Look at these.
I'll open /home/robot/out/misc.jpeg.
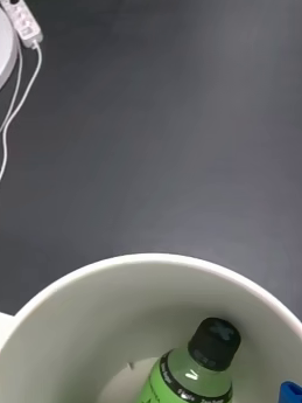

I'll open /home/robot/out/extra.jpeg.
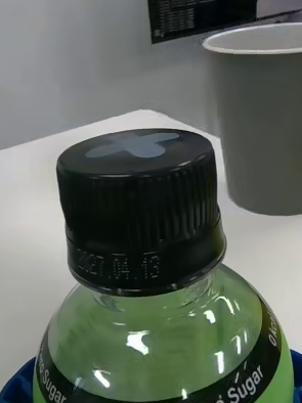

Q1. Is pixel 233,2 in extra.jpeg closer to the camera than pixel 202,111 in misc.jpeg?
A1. No.

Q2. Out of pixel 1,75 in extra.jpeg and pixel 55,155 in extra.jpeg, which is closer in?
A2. Pixel 55,155 in extra.jpeg.

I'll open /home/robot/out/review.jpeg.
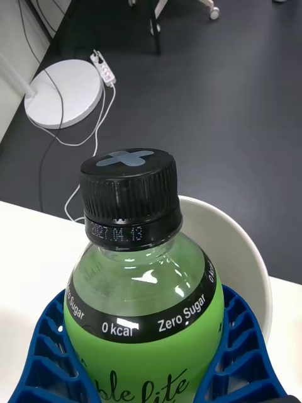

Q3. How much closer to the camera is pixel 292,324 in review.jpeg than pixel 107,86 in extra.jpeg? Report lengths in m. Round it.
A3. 1.5 m.

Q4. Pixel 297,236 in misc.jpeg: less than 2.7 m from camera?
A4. Yes.

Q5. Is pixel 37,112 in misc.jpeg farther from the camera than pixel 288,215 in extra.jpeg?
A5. Yes.

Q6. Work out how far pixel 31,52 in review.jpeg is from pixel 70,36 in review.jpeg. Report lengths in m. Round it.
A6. 0.4 m.

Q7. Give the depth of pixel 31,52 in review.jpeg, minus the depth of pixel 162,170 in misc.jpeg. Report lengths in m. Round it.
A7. 0.3 m.

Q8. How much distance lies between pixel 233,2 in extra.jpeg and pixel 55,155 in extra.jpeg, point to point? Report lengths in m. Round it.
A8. 1.3 m.

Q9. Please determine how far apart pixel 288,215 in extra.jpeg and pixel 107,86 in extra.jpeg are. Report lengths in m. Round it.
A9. 1.5 m.

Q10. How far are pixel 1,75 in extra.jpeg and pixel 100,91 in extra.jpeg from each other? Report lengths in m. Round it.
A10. 0.4 m.

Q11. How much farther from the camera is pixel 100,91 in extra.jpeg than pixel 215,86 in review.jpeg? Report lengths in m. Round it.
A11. 0.4 m.

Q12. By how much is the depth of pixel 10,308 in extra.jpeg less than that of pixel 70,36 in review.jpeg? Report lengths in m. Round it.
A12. 1.5 m.

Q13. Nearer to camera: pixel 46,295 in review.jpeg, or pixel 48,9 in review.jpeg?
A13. Pixel 46,295 in review.jpeg.

